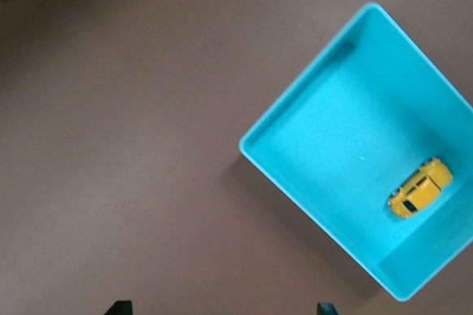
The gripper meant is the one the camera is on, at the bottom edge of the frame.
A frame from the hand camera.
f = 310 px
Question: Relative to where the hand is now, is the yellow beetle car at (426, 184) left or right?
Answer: Right

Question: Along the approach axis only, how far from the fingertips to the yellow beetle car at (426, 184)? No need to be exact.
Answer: 32cm

